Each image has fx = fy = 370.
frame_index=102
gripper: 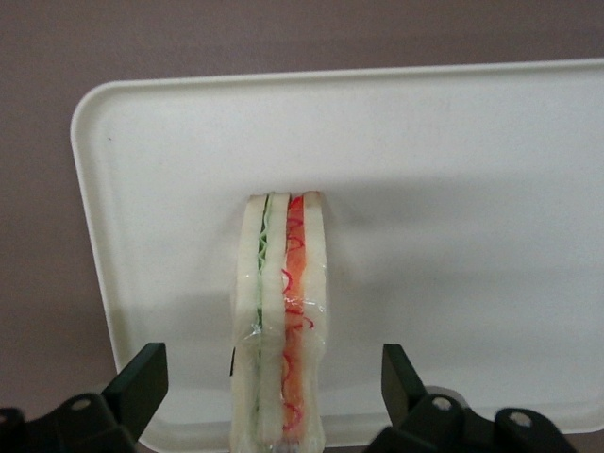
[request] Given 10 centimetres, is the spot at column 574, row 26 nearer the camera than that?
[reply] No.
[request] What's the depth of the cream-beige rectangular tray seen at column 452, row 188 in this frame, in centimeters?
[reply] Approximately 23.9 centimetres.
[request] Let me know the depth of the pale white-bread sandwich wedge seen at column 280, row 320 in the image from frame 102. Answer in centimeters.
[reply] Approximately 17.0 centimetres.
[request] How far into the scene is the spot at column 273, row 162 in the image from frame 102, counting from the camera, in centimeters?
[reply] Approximately 23.3 centimetres.
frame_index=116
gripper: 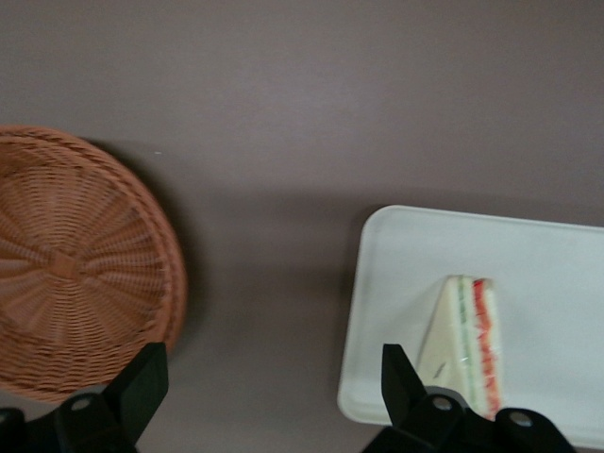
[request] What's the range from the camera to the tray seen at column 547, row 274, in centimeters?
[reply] Approximately 39.7 centimetres.
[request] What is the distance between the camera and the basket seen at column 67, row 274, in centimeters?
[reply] Approximately 40.6 centimetres.
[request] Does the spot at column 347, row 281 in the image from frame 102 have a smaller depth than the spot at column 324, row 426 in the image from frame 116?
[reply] Yes.
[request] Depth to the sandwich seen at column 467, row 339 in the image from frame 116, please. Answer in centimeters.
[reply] Approximately 35.9 centimetres.
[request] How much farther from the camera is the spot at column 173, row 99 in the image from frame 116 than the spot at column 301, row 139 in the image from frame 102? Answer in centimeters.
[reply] 14.0 centimetres.
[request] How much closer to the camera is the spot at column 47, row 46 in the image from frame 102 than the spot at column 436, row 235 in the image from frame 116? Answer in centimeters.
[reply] 17.6 centimetres.
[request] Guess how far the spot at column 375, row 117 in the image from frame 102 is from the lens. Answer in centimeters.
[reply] Approximately 22.7 centimetres.
